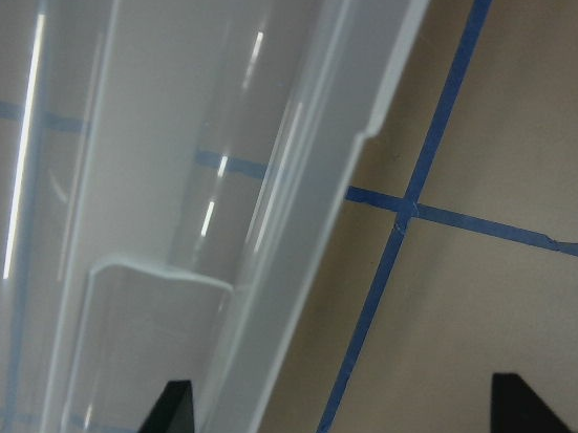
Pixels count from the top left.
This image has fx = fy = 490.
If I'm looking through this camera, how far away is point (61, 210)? about 32.2 cm
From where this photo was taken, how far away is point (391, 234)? about 33.3 cm
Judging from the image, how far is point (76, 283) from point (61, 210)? about 5.5 cm
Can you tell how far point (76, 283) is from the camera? about 34.3 cm
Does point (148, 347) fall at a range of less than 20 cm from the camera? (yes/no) no
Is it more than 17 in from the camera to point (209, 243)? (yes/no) no
